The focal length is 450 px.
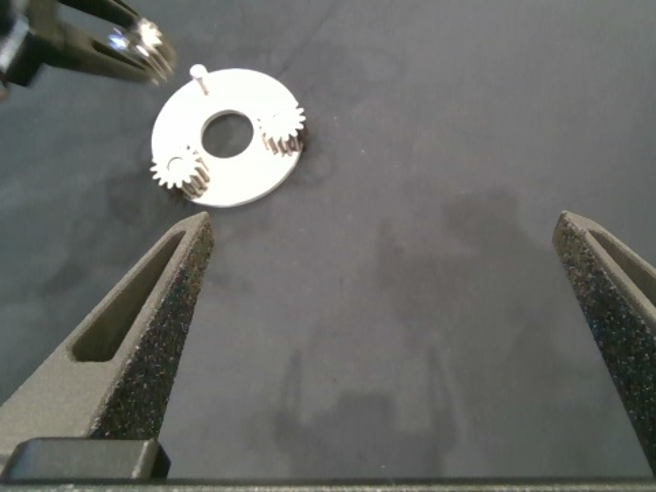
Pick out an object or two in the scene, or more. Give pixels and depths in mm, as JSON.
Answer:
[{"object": "held gear", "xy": [145, 36], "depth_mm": 322}]

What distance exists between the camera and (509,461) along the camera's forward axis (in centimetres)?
31.0

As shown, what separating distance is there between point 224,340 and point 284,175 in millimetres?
147

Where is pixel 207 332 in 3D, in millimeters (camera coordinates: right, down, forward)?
(-96, 69, 356)

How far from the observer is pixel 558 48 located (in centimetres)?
40.9

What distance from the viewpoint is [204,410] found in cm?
33.9

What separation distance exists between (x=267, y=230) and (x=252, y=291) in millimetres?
54

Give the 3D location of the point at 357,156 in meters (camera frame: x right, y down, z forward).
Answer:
(0.026, -0.079, 0.391)

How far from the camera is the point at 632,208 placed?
0.36m

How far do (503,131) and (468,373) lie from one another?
212 mm

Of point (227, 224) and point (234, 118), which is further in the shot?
point (234, 118)

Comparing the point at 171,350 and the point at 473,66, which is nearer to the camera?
the point at 171,350

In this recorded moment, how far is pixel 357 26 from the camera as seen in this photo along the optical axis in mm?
435

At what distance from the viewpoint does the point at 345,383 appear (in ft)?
1.10

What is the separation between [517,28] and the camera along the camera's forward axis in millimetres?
420

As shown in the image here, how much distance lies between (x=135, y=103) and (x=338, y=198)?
0.22 meters

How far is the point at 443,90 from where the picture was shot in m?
0.41

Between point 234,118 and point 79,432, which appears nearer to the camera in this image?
point 79,432
